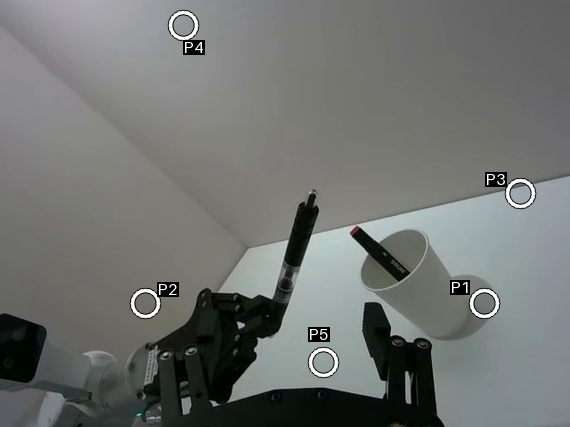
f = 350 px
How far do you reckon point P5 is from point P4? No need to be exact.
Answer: roughly 593 mm
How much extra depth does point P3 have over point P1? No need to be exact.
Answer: roughly 78 mm
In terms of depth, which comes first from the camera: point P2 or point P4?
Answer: point P4
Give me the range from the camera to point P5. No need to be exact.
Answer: roughly 542 mm
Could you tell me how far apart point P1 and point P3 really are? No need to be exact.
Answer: roughly 181 mm
